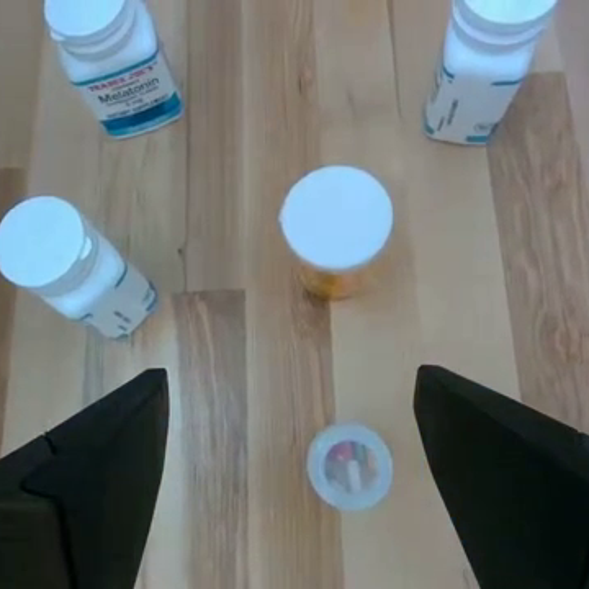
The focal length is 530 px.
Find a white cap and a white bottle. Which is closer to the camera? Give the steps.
White cap: at (337, 210), depth: about 21.7 cm
White bottle: at (103, 35), depth: about 24.0 cm
Comparison: 21.7 < 24.0
Closer to the camera: white cap
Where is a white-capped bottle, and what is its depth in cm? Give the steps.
Location: (496, 26)
Endpoints: (442, 55), (524, 77)
Apparent size = sqrt((524 - 442)^2 + (77 - 55)^2) = 85 px
True size: about 3.7 cm
Depth = focal length * true size / apparent size = 530 * 3.7 / 85 = 23.1 cm
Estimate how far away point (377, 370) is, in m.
0.264
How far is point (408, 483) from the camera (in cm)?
24.9
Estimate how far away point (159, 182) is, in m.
0.306
